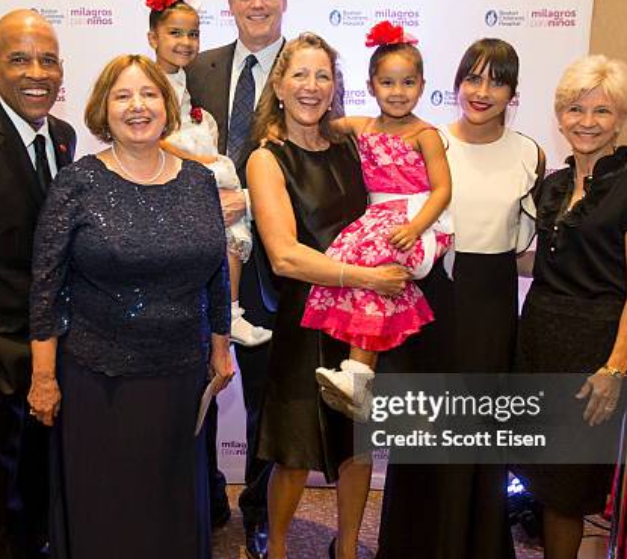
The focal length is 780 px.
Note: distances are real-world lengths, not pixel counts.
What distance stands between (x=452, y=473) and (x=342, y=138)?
115 cm

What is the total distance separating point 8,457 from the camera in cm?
226

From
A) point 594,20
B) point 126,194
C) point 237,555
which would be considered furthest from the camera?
point 594,20

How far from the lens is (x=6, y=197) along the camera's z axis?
205cm

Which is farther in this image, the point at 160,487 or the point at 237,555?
the point at 237,555

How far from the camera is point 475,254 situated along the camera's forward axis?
2467 millimetres

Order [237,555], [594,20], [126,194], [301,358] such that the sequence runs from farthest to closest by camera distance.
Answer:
[594,20] → [237,555] → [301,358] → [126,194]

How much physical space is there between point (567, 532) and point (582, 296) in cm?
73

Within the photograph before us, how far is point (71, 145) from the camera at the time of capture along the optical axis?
8.08ft

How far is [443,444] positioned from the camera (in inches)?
103

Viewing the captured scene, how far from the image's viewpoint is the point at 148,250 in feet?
6.53

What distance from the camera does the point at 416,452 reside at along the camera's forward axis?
2641 mm

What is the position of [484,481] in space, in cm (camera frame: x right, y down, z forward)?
(56, 66, 260)

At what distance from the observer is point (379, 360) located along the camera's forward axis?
2489mm

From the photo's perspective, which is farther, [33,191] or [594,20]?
[594,20]

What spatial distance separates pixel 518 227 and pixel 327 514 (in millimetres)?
1555

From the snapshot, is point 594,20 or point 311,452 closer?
point 311,452

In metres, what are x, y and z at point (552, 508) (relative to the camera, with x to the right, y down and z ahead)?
(0.72, 0.70, 2.42)

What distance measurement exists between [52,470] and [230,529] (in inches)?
45.5

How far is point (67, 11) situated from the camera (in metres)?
4.03

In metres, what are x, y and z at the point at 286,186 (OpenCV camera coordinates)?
(-0.08, -0.27, 2.31)

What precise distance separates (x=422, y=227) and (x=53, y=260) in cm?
104

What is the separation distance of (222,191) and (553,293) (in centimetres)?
110
